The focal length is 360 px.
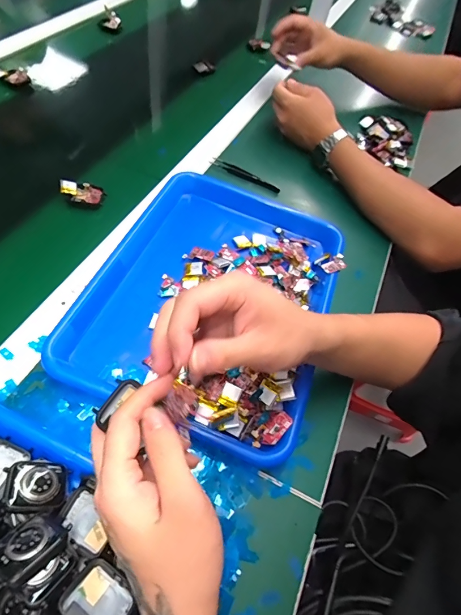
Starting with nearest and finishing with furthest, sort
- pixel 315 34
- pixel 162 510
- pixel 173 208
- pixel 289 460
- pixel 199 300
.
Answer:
pixel 162 510
pixel 199 300
pixel 289 460
pixel 173 208
pixel 315 34

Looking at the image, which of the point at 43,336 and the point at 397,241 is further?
the point at 397,241

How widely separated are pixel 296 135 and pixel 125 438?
0.550 metres

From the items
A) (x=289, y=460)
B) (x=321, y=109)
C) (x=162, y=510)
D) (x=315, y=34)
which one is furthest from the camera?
(x=315, y=34)

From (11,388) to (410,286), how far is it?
689 millimetres

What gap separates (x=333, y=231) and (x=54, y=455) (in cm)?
41.0

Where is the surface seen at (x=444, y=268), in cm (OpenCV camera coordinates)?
(29.5, -5.4, 50.7)

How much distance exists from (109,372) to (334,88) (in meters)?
0.719

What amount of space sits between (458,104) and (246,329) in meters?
0.752

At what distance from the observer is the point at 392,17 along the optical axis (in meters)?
1.019

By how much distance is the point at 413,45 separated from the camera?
3.544ft

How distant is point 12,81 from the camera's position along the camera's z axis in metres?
0.601

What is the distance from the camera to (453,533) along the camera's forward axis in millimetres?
308

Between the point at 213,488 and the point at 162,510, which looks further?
the point at 213,488

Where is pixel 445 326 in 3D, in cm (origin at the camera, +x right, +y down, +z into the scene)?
(21.6, 2.0, 36.7)

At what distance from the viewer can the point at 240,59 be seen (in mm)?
870

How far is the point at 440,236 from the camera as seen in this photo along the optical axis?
0.485 m

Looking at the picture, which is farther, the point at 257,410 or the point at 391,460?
the point at 391,460

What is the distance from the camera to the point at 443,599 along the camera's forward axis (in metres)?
0.276

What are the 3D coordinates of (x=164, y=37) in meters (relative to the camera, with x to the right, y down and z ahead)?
(-0.191, -0.778, 1.061)

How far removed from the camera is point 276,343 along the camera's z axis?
252mm

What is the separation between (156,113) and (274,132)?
73.9 centimetres

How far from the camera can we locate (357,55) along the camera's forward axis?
67.7cm
